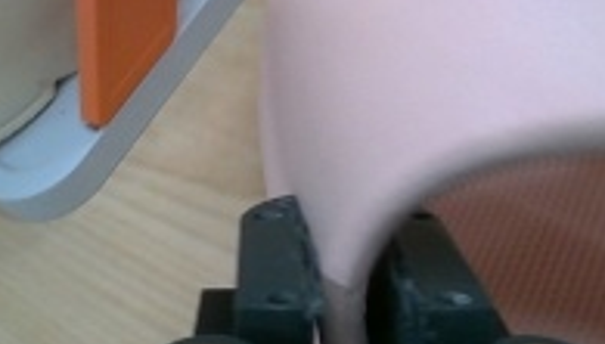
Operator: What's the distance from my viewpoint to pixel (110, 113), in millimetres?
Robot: 187 millimetres
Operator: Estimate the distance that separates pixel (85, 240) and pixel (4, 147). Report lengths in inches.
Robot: 1.5 inches
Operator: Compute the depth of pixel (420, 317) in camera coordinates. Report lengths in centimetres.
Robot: 7.3 centimetres
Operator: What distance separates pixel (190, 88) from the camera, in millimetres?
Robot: 205 millimetres
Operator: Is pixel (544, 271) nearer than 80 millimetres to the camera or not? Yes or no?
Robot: No
